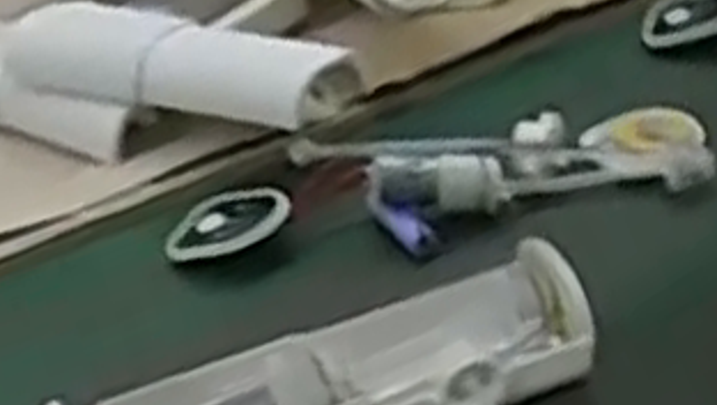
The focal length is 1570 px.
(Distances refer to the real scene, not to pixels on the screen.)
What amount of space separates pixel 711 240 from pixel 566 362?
5.98 inches

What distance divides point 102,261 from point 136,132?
11.3 centimetres

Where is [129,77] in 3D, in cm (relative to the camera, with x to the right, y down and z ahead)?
(-11.7, -6.4, 82.0)

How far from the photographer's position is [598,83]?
819 mm

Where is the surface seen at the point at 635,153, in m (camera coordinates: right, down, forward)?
(0.133, -0.024, 0.747)

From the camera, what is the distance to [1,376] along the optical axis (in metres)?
0.746

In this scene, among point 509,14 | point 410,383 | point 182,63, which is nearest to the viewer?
point 410,383

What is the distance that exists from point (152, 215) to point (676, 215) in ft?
0.826

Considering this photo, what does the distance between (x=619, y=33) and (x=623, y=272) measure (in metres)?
0.181

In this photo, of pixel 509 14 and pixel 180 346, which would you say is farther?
pixel 509 14

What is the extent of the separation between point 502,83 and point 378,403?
0.278 meters

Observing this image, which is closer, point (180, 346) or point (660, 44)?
point (180, 346)

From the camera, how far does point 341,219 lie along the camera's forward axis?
2.424 ft

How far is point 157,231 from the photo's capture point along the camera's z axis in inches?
29.89

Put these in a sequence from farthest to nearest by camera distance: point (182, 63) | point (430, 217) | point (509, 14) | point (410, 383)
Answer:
point (509, 14)
point (182, 63)
point (430, 217)
point (410, 383)

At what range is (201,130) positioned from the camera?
822 mm

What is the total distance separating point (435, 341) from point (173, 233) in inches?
7.55

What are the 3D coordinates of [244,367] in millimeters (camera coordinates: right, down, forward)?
(-45, 65, 628)

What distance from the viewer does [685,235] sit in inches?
29.08

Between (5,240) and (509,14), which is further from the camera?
(509,14)

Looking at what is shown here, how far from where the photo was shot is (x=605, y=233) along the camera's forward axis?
737mm

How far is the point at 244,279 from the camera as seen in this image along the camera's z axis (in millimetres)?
745

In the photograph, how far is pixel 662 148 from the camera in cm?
74.5
